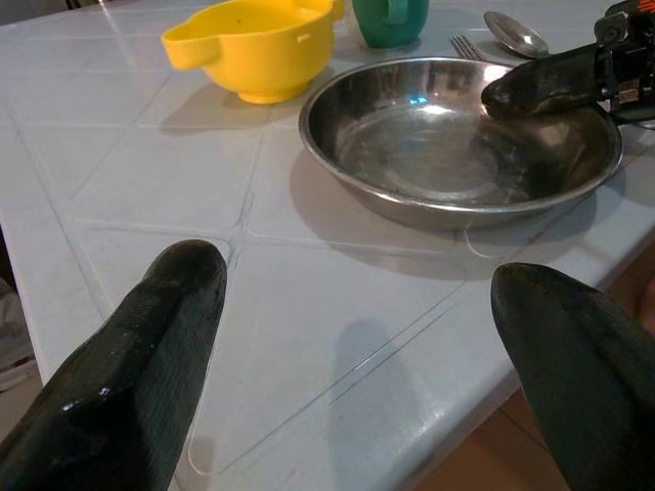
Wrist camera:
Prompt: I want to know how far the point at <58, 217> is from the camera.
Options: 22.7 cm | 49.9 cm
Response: 22.7 cm

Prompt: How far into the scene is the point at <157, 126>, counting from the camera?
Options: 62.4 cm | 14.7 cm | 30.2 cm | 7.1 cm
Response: 30.2 cm

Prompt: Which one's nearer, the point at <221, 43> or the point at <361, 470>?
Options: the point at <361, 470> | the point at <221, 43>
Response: the point at <361, 470>

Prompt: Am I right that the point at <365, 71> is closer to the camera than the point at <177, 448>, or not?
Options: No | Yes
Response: No

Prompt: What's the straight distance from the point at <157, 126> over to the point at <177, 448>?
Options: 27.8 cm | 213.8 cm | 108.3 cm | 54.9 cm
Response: 27.8 cm

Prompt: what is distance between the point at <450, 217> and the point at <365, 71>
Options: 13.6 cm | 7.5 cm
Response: 13.6 cm

